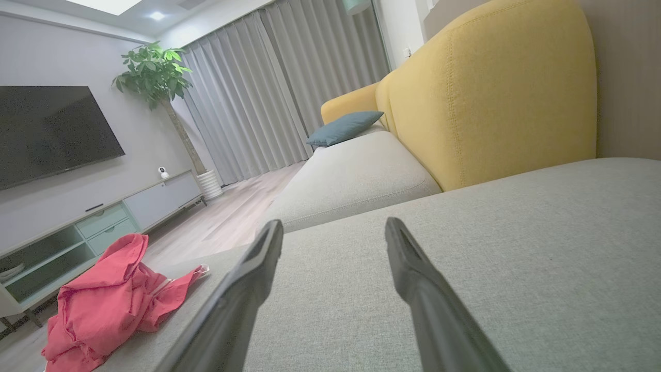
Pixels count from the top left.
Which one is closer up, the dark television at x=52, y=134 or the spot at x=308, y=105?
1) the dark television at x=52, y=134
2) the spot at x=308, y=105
1
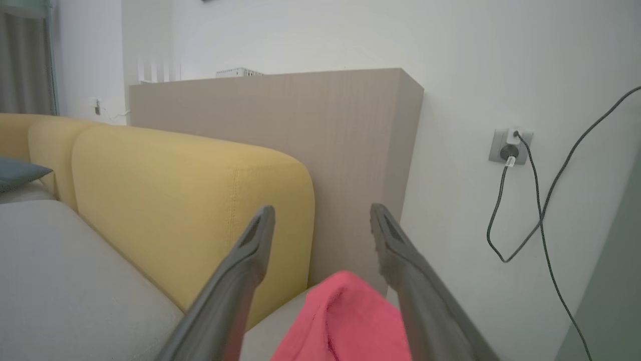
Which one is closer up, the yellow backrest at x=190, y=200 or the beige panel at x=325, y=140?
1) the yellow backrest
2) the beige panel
1
